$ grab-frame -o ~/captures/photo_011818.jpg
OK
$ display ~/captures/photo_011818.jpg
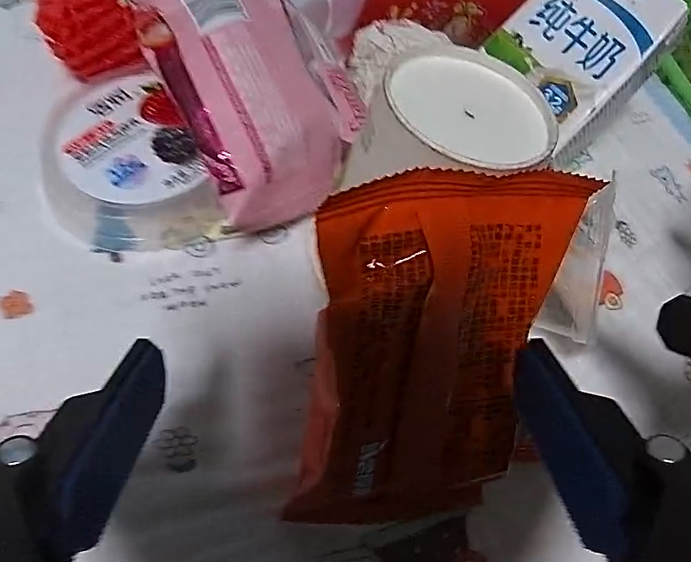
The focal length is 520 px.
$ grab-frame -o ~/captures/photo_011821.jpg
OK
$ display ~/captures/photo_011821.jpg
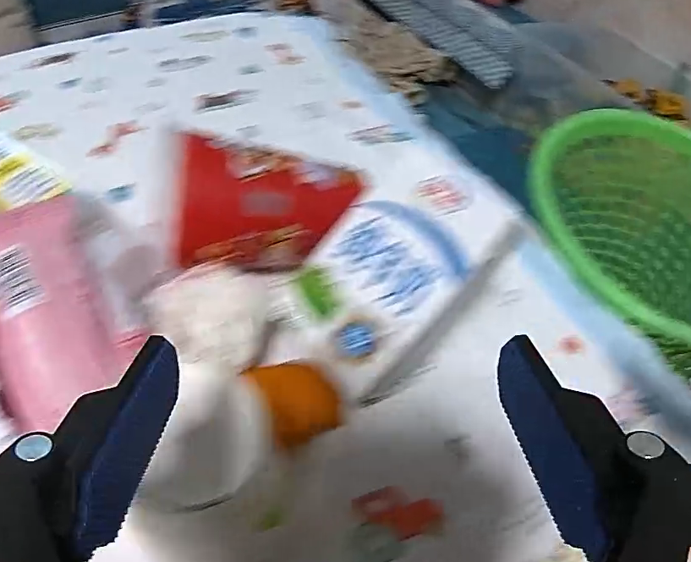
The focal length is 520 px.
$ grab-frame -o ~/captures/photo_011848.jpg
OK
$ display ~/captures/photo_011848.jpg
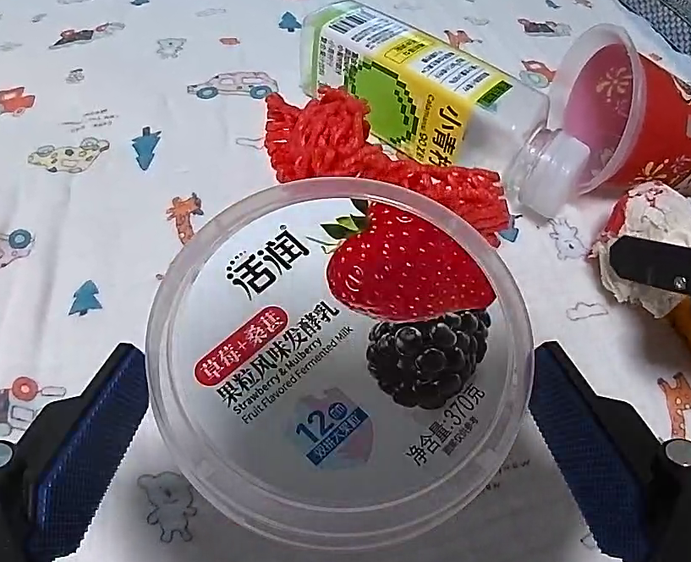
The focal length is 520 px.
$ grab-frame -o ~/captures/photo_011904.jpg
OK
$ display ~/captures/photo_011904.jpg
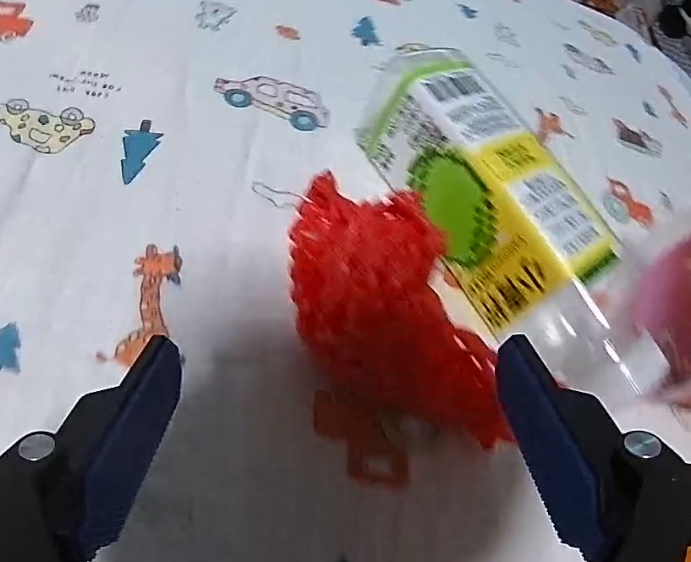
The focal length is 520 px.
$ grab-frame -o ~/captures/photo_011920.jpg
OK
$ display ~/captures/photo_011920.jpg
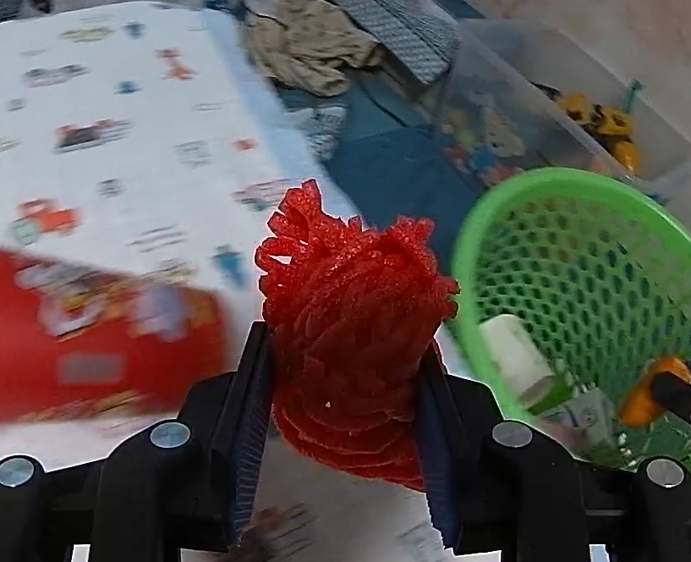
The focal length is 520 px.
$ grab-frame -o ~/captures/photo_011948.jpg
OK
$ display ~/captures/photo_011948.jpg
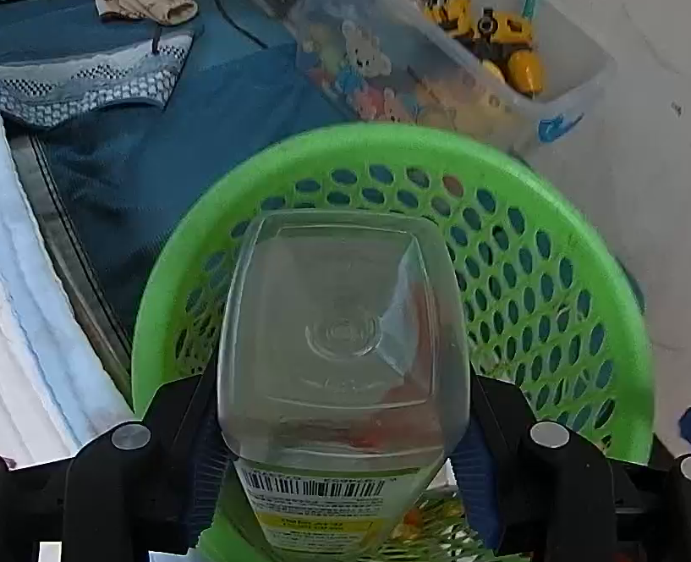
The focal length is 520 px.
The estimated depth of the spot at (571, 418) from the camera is thirty centimetres.
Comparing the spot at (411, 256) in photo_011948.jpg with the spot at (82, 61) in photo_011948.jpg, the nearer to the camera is the spot at (411, 256) in photo_011948.jpg.
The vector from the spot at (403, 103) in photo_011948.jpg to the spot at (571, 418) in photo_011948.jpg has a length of fifty centimetres.
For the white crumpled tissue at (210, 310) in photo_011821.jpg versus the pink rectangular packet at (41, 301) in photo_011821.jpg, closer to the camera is the pink rectangular packet.
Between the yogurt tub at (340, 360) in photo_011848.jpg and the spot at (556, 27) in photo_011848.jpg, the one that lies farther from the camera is the spot at (556, 27) in photo_011848.jpg.
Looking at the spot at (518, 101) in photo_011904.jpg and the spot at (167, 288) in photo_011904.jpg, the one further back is the spot at (518, 101) in photo_011904.jpg.
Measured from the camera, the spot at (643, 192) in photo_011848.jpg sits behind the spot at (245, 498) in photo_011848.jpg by ten centimetres.
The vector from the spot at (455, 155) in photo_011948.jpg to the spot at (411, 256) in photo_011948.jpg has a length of twenty-one centimetres.
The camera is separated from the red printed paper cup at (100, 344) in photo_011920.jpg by eighteen centimetres.
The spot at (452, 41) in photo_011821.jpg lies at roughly one hundred ten centimetres from the camera.
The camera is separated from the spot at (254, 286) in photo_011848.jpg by twelve centimetres.
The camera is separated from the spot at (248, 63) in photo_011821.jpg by forty-eight centimetres.
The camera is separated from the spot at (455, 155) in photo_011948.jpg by twenty-nine centimetres.
